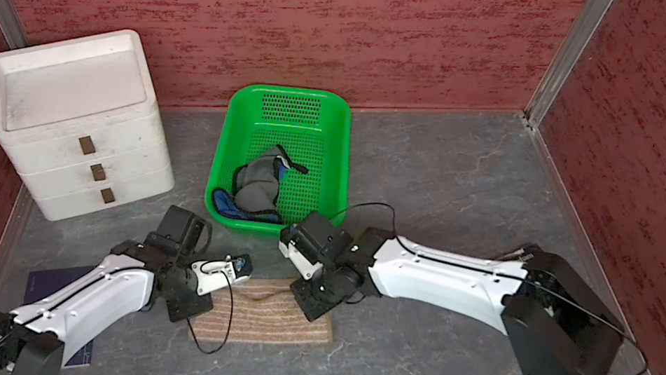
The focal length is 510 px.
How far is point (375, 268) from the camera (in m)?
0.620
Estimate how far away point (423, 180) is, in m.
1.114
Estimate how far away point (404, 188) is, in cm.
110.2
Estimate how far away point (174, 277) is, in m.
0.688
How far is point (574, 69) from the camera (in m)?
1.124
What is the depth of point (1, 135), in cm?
85.6
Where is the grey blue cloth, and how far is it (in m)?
(256, 184), 1.007 m
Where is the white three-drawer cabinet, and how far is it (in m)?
(80, 118), 0.880 m
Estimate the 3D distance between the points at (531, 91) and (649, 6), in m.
0.341
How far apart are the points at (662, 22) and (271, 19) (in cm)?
70.5
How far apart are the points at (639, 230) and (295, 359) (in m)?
0.666
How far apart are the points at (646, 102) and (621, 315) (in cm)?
40.3
